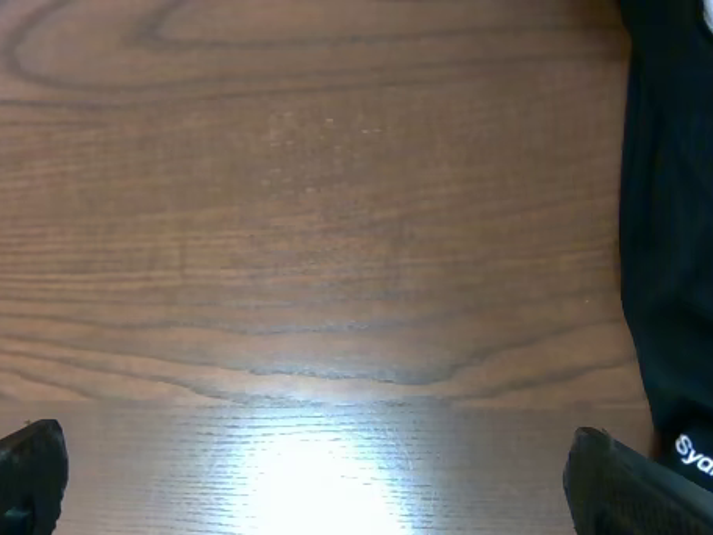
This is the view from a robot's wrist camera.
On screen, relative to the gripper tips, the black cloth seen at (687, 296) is higher.
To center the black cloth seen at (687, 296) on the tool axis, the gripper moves 18.6 cm to the right and 4.2 cm down.
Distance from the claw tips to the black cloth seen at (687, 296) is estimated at 24.7 cm.
